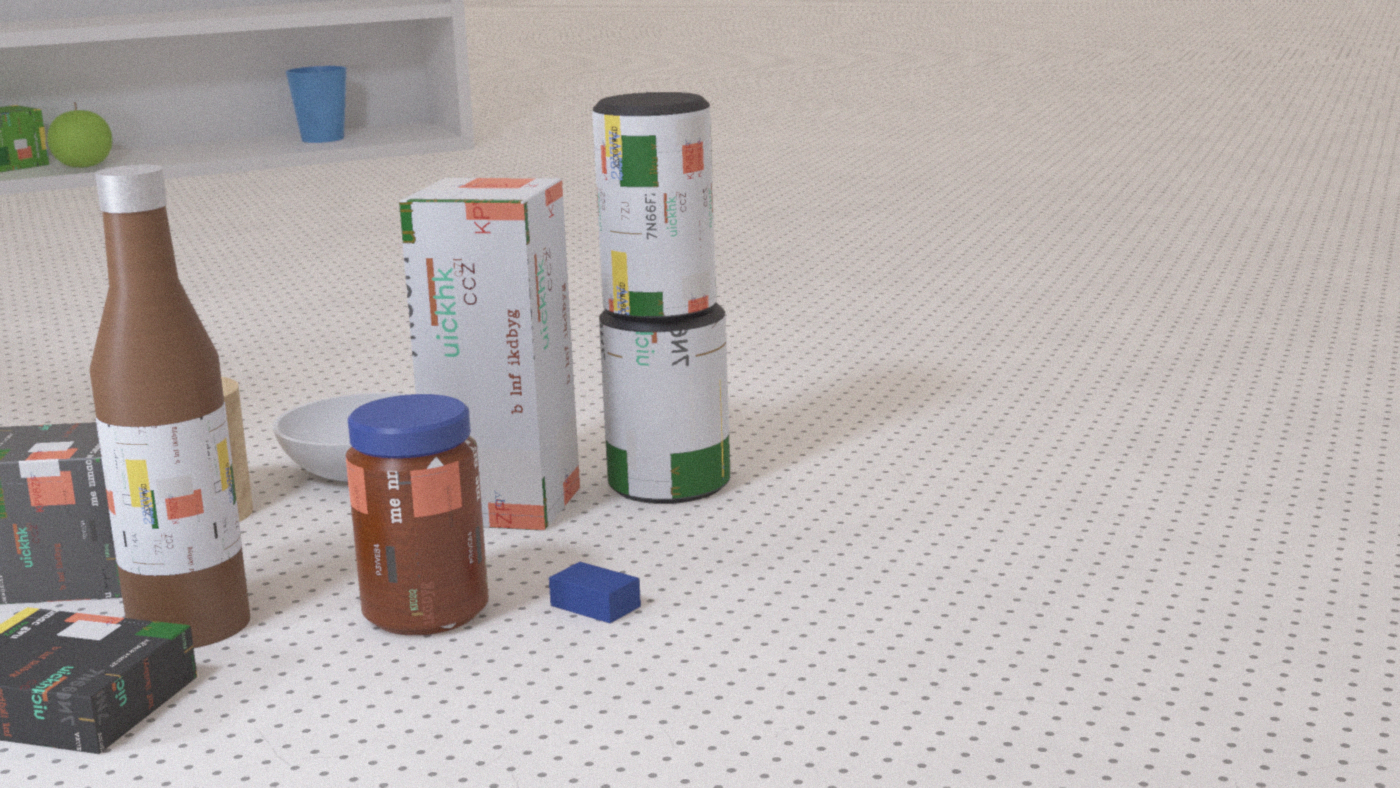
Input: is the camera less than 600 millimetres away from the surface at (11, 491)
Write 1 for yes and 0 for no.
Output: 0
Input: the can at (655, 205) further than 1300 millimetres from cam
Write 1 for yes and 0 for no.
Output: 0
Input: What's the 3D distance the box at (86, 676) to the jar at (416, 514) in millimetres? Roughly is fine. Use a full sentence.
Output: The jar at (416, 514) lies at a distance from the box at (86, 676) of about 164 millimetres.
Input: How far from the camera would you say the surface at (363, 334) is in millimetres? Roughly is fine. Use a full sentence.
Output: Along the camera's viewing axis, the surface at (363, 334) is 1410 millimetres out.
